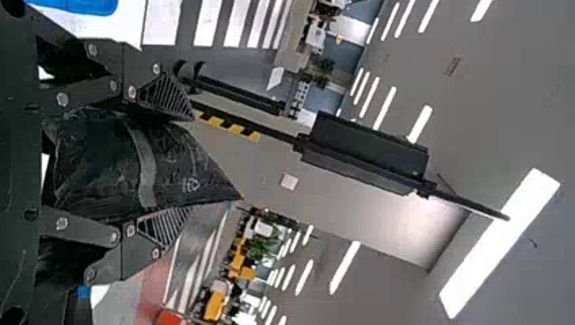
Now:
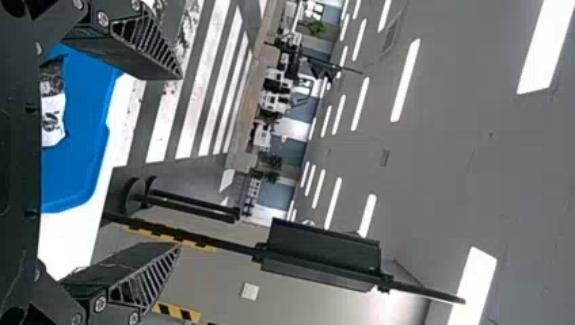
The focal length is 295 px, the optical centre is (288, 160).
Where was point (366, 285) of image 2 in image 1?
[405, 188]
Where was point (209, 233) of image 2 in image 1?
[254, 119]
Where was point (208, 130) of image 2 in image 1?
[258, 18]
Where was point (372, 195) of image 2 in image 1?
[427, 107]
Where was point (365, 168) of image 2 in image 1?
[426, 77]
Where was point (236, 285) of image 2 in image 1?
[276, 173]
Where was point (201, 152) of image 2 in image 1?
[250, 43]
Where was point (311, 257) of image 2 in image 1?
[353, 154]
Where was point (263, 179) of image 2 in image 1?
[312, 83]
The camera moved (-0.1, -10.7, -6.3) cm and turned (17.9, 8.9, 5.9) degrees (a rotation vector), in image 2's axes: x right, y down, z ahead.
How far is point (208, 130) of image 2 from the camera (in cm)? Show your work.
Same point in image 1: (258, 18)
Lens distortion: small
Without the rotation = (258, 18) rotated by (-17.9, -8.9, -5.9) degrees = (206, 123)
Parallax in y = 123 − 130 = -7 px, too small to triangulate
Estimated depth ≈ 423.5 cm
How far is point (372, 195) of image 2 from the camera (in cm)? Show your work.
Same point in image 1: (427, 107)
Lens distortion: small
Without the rotation = (427, 107) rotated by (-17.9, -8.9, -5.9) degrees = (372, 190)
Parallax in y = 190 − 195 = -5 px, too small to triangulate
Estimated depth ≈ 441.2 cm
